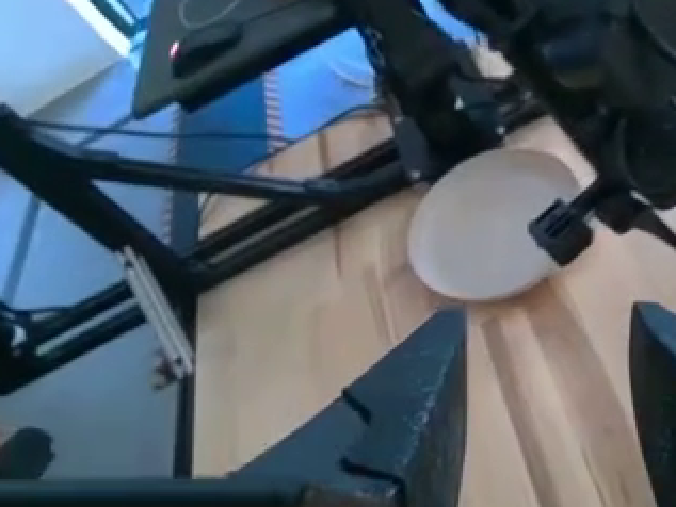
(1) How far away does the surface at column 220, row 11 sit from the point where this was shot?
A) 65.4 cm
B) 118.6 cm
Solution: B) 118.6 cm
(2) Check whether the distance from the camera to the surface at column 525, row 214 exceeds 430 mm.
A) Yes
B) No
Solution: A) Yes
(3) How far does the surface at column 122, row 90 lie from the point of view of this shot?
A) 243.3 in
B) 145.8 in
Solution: B) 145.8 in
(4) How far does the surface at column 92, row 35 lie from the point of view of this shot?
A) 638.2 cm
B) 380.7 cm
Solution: B) 380.7 cm
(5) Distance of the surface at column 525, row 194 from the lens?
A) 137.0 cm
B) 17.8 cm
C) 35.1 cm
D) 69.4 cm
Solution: D) 69.4 cm
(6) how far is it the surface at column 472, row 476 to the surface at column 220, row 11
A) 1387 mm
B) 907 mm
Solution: B) 907 mm
